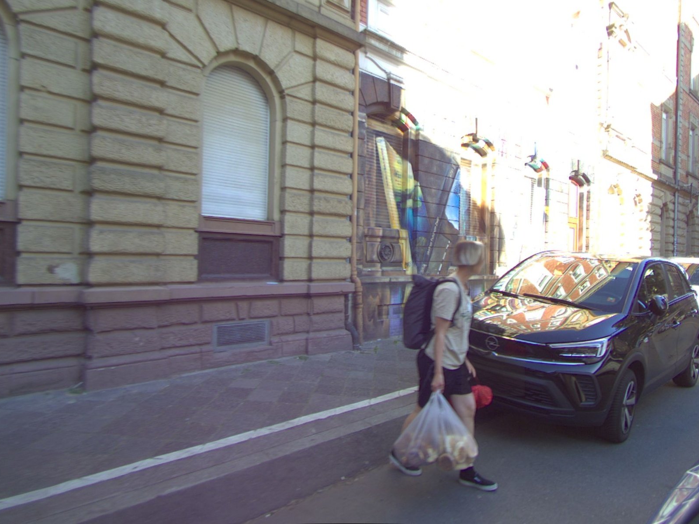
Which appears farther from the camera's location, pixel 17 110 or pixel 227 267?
pixel 227 267

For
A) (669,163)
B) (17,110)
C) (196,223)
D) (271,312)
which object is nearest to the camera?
(17,110)

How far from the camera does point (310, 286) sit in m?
6.04

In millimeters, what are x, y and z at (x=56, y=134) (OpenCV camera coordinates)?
(-2929, -1224, 4338)

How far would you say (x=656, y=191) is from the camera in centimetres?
1688

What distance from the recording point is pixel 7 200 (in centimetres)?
417

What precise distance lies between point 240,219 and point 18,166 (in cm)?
231

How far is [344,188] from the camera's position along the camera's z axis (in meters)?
6.45

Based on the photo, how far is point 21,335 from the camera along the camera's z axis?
13.8 ft

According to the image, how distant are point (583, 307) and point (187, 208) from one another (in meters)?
4.32

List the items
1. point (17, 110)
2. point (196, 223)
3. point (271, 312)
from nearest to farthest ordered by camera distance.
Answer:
point (17, 110)
point (196, 223)
point (271, 312)

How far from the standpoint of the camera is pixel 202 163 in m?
5.47

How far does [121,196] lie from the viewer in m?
4.54

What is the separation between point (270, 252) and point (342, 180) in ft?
4.94

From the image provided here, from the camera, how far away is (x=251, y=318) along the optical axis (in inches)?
221

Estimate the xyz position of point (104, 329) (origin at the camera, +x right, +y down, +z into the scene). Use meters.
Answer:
(-2.51, 0.66, 4.45)

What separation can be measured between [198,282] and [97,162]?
166cm

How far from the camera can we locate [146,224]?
4711 millimetres

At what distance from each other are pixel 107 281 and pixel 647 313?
526cm

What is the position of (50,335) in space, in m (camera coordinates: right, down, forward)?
(-2.97, 0.70, 4.34)

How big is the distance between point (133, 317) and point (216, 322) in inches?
37.7

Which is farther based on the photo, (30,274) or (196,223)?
(196,223)

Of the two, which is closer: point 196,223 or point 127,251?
point 127,251
